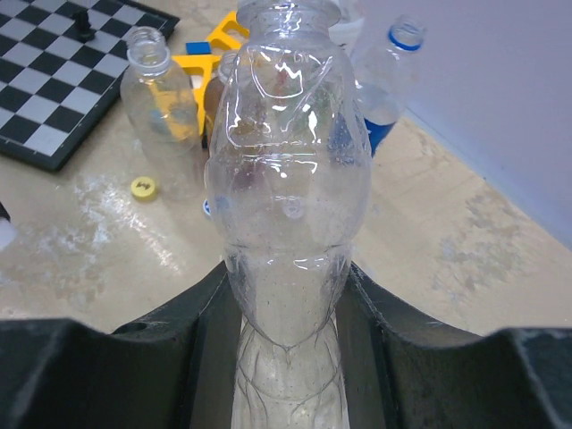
Query: If the yellow cap at (144,187) were pushed directly away from the centre of the photo, which way would it move in the image, right or left?
1) right
2) left
Result: 2)
Query: Suppose the length of the yellow cap at (144,187) minus the length of the bottle at (157,98) came out above zero. Must something have gone wrong?
1) no
2) yes
Result: 2)
Query: If this photo were rotated a quarter turn clockwise, which part would the bottle at (157,98) end up in, bottom or top?
1) bottom
2) top
Result: 2)
Query: If a robot planned a grasp for the yellow cap at (144,187) assuming it was the size of the bottle at (157,98), would it overestimate or underestimate the object's width?
1) overestimate
2) underestimate
Result: 1)
